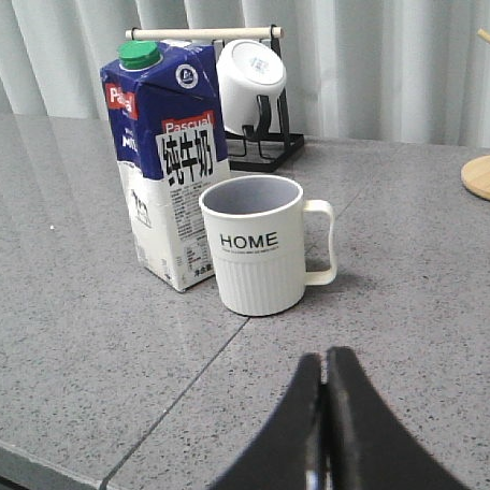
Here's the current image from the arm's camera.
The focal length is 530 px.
**Which way in the image, up or down, should the robot move the milk carton at (160, 85) to put it at the cup? Answer in JSON.**
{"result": "down"}

**In the photo, is the cup right or left of the milk carton at (160, 85)? Answer in JSON.**
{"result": "right"}

**Based on the photo, is the milk carton at (160, 85) narrow enough to grip with fingers that open to 12 cm? Answer in JSON.**
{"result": true}

